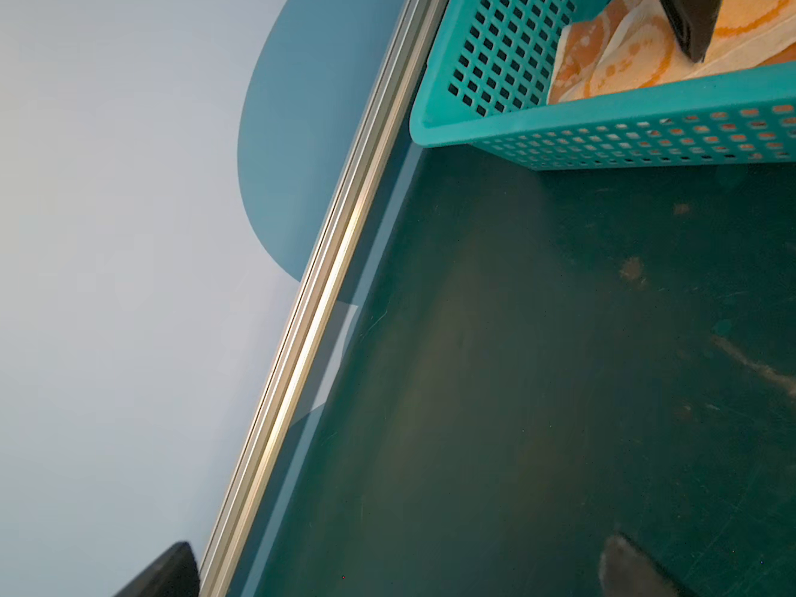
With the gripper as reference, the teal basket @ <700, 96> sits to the right.
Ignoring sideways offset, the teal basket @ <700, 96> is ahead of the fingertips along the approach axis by 11cm.
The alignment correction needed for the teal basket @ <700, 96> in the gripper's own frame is 12cm right and 8cm up.
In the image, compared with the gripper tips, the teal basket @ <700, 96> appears higher.
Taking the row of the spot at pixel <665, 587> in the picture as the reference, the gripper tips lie above it.
